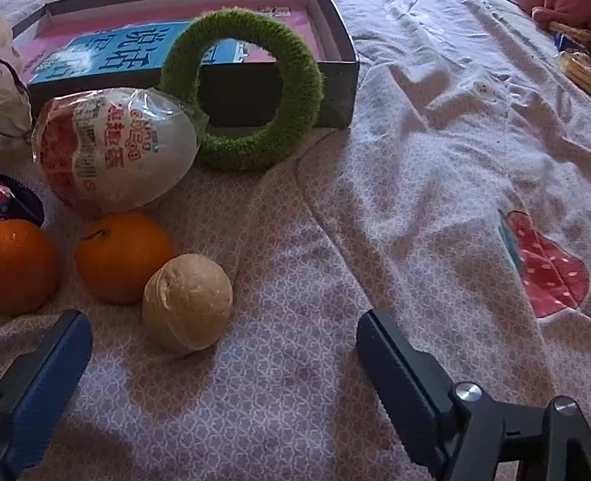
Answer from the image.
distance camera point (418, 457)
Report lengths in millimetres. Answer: 73mm
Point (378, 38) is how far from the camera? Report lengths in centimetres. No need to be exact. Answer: 29cm
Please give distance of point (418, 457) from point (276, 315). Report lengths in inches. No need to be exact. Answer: 3in
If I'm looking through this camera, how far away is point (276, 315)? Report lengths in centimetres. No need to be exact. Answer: 14cm
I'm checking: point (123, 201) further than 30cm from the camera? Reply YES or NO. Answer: NO
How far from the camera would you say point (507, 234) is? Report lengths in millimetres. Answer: 159mm
